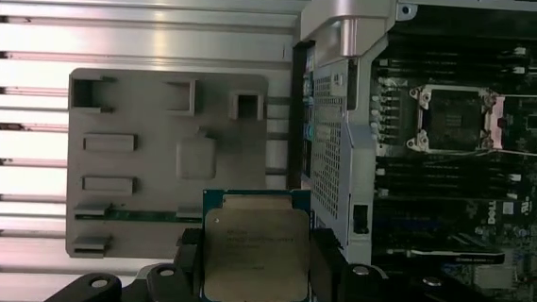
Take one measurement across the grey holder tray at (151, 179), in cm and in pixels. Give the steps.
Real size ~ 21.8 cm
Edge pixels: (67, 162), (265, 166)
Size in the image = sqrt((265 - 67)**2 + (166 - 162)**2) = 198 px
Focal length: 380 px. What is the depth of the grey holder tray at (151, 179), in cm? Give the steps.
Distance from the camera = focal length * real size / size in the image = 380 * 21.8 / 198 = 41.8 cm
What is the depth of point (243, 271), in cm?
15.0
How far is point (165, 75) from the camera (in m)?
0.41
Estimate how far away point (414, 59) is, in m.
0.41
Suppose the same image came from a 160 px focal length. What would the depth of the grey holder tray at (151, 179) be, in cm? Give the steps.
Distance from the camera = focal length * real size / size in the image = 160 * 21.8 / 198 = 17.6 cm
